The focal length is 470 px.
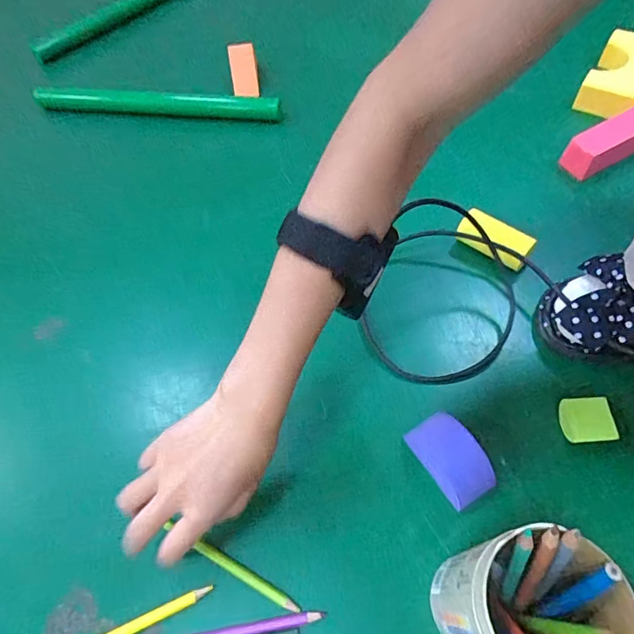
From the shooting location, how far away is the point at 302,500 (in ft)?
1.249

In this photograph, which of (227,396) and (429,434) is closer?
(227,396)

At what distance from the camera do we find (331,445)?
40.7cm

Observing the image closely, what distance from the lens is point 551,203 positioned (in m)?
0.540

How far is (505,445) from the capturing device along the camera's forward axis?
39.1 cm

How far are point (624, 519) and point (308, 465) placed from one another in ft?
0.825

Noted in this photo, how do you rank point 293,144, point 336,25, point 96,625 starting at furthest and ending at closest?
point 293,144 > point 336,25 > point 96,625

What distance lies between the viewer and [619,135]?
1.701 feet

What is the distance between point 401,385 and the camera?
424mm

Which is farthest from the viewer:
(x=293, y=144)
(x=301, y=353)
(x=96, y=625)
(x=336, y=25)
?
(x=293, y=144)

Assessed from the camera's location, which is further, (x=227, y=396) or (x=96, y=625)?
(x=96, y=625)

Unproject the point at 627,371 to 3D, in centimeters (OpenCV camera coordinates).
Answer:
(27.0, 4.8, 40.7)

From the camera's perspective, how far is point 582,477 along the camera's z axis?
1.243 feet

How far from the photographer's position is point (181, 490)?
29.7 centimetres

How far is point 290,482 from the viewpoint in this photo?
38.9 cm

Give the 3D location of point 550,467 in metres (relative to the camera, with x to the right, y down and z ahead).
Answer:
(0.190, 0.123, 0.382)

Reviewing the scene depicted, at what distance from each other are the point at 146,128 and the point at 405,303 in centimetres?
46.5

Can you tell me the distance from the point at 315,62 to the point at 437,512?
52.7 centimetres

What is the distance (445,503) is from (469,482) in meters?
0.028

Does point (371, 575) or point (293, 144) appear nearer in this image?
point (371, 575)

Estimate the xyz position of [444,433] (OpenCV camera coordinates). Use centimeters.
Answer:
(10.5, 9.6, 38.5)

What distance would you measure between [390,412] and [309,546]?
12.9cm

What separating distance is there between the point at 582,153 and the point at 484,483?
39.3 cm
